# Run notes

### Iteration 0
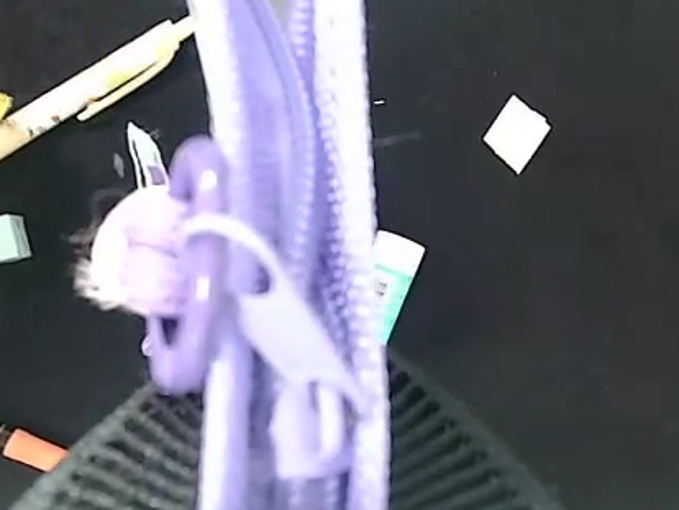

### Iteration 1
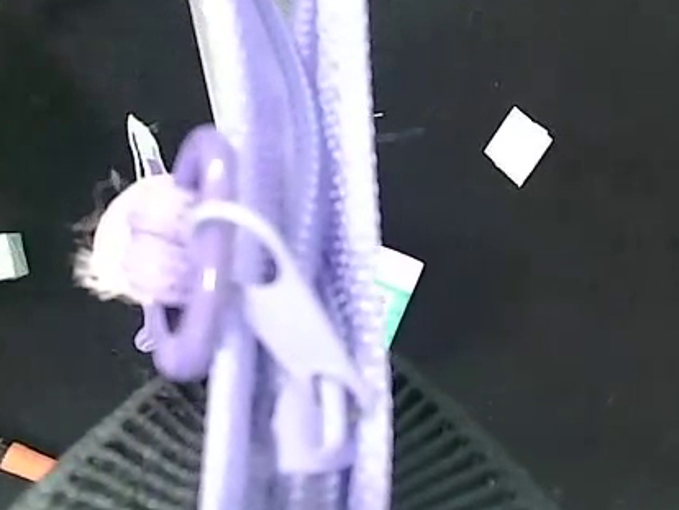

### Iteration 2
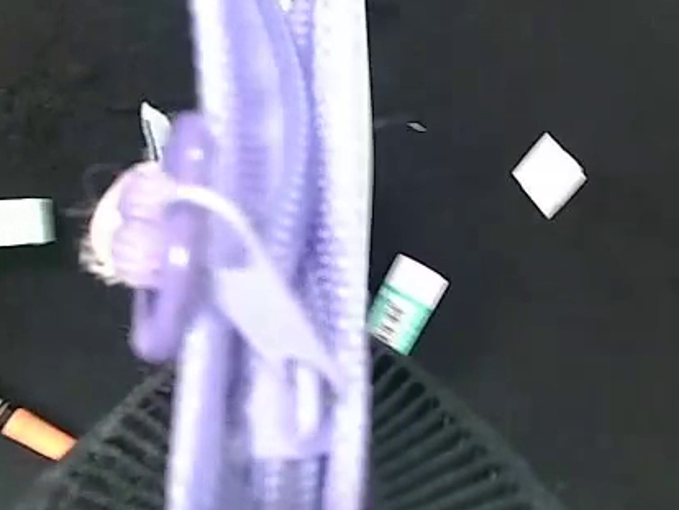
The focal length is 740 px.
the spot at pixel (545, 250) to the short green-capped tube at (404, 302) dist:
6.9 centimetres
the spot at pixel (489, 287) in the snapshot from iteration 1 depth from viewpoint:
30.7 centimetres
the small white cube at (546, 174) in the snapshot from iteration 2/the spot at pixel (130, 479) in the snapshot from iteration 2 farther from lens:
the small white cube at (546, 174) in the snapshot from iteration 2
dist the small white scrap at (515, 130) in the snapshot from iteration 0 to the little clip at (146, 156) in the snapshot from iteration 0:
15.2 centimetres
